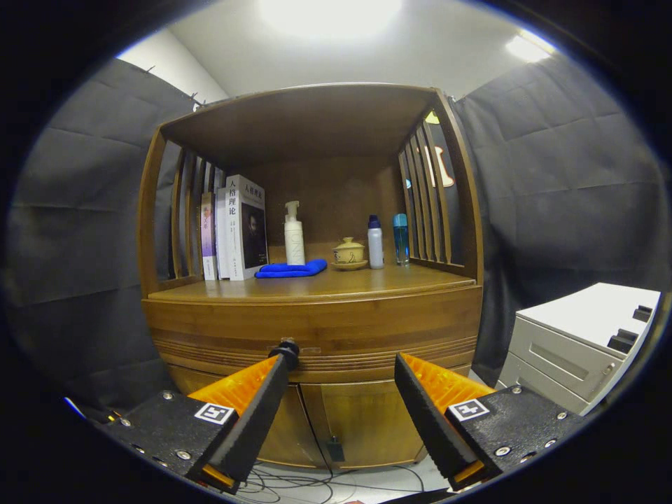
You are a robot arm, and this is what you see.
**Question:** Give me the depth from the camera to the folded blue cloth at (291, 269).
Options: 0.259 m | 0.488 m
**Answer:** 0.488 m

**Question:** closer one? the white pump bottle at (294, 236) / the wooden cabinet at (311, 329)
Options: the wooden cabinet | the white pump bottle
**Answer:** the wooden cabinet

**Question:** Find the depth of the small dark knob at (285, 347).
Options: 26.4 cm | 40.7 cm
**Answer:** 26.4 cm

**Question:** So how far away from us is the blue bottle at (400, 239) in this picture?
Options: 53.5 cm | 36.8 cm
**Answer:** 53.5 cm

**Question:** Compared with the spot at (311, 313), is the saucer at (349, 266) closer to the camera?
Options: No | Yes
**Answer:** No

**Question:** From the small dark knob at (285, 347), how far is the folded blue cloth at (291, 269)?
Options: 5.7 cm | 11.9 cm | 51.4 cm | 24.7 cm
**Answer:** 24.7 cm

